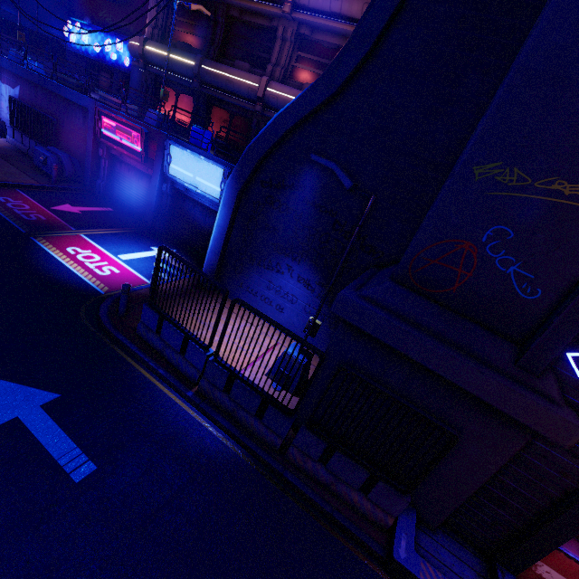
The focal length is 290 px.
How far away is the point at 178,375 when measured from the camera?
298 inches

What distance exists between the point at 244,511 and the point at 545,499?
228 inches

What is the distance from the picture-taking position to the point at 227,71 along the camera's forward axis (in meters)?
17.0

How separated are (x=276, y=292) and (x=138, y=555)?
772 cm

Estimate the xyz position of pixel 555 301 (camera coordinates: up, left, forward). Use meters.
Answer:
(-0.21, -4.47, 4.88)

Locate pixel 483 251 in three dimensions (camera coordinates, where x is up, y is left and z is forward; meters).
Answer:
(0.69, -3.46, 5.16)

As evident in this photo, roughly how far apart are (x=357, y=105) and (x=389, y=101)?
863mm

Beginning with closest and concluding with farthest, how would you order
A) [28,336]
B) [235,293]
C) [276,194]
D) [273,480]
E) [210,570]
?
[210,570]
[273,480]
[28,336]
[276,194]
[235,293]

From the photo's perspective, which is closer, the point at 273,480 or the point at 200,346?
the point at 273,480

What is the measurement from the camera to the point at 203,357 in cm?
726

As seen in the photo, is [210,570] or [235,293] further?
[235,293]

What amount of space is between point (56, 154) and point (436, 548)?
75.1 feet

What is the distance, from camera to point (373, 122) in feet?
26.7

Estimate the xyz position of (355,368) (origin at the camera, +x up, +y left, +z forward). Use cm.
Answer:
(-173, -145, 632)

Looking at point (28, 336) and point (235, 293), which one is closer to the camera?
point (28, 336)

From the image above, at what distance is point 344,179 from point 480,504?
7694mm

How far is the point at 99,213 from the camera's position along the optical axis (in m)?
14.9

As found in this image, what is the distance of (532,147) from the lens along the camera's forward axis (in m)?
4.57

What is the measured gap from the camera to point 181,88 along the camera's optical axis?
1997cm

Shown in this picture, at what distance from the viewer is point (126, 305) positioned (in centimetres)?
859

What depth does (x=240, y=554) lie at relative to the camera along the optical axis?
5.00 metres

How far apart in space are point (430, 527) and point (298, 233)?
8.44 metres

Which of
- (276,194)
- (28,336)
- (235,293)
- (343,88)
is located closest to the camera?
(28,336)
